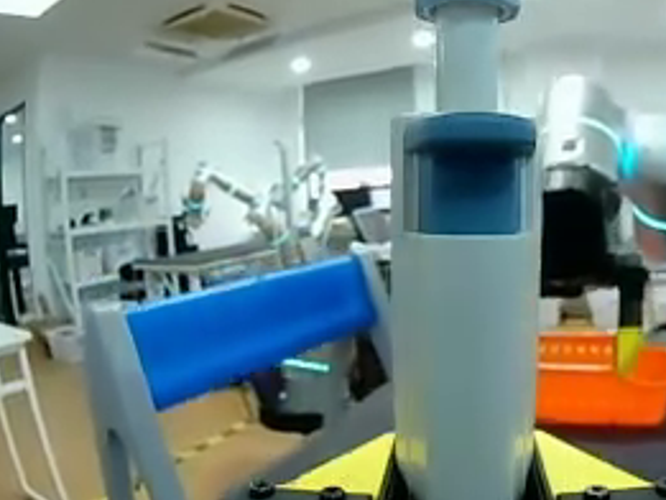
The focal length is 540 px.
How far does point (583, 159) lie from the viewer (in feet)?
1.54

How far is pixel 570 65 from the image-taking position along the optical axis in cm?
493.5

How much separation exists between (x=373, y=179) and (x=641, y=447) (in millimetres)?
5816

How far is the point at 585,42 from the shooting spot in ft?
15.80

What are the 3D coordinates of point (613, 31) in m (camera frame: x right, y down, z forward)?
(2.608, -2.133, 4.399)

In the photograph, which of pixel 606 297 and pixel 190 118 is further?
pixel 190 118

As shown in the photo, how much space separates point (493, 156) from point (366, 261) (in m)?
0.45

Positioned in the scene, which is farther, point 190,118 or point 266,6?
point 190,118

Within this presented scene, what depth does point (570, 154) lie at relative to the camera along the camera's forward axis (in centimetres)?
47.5

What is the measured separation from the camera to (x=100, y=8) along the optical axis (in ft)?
11.60

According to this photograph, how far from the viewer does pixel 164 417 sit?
2805mm

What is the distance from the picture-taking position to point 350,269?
515mm

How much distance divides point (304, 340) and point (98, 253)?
15.488 ft

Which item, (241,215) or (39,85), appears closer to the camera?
(39,85)

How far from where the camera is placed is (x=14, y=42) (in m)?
3.82

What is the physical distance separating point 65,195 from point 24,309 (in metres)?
2.06

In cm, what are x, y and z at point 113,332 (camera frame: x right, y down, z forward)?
(-14.0, 5.1, 31.9)

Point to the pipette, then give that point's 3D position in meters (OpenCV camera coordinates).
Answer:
[468, 442], at (0.021, 0.032, 0.084)
